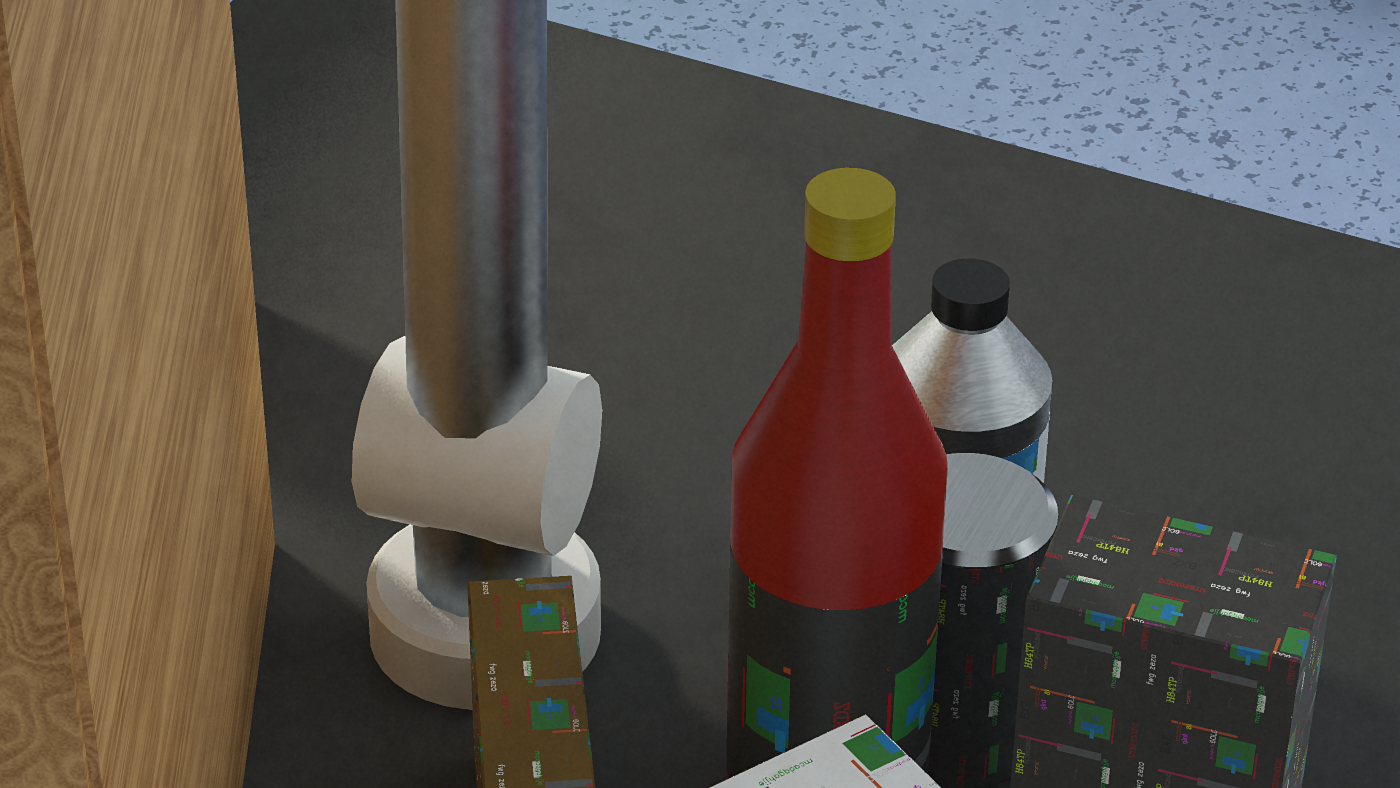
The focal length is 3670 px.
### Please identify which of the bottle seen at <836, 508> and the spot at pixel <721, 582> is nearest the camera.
bottle seen at <836, 508>

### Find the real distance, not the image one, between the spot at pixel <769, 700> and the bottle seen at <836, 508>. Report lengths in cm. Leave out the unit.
10

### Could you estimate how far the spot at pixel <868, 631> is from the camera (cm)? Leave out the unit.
129

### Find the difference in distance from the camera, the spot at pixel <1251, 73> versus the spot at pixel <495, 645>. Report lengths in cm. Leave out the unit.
182

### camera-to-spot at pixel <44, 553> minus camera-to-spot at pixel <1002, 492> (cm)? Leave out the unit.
-37

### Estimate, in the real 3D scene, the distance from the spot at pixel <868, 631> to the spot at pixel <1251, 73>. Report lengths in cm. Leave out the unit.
196

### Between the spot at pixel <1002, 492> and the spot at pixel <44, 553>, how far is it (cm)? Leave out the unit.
47

